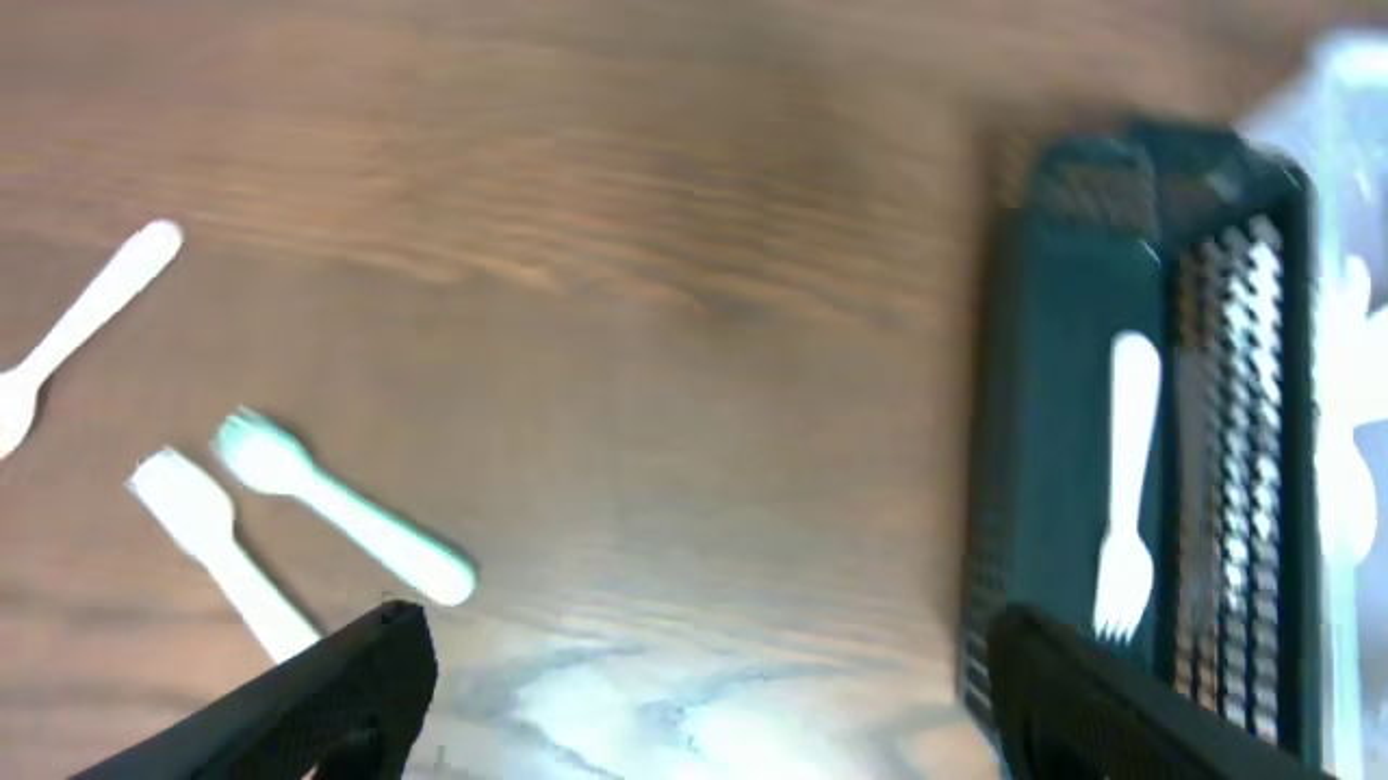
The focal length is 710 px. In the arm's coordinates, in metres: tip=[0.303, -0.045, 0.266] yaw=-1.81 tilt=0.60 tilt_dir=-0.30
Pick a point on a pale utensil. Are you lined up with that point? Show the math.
Pale utensil: pixel (263, 453)
Where the gripper would land if lowered vertically: (675, 530)
Gap right in the picture ≈ -0.215 m
Gap up in the picture ≈ 0.037 m
Picture right, in the arm's axes = (cos(yaw), sin(yaw)) = (cos(-1.81), sin(-1.81)) = (-0.237, -0.972)
Picture up, in the arm's axes = (-sin(yaw), cos(yaw)) = (0.972, -0.237)
Move = gap right × picture right + gap up × picture up = -0.215 × (-0.237, -0.972) + 0.037 × (0.972, -0.237) = (0.087, 0.200) m
New position = tip + move = (0.303, -0.045) + (0.087, 0.200) = (0.390, 0.155) m
Distance to move = √(0.087² + 0.200²) = 0.218 m
Lined up (within 0.02 m)? 0.218 ≥ 0.02, so no
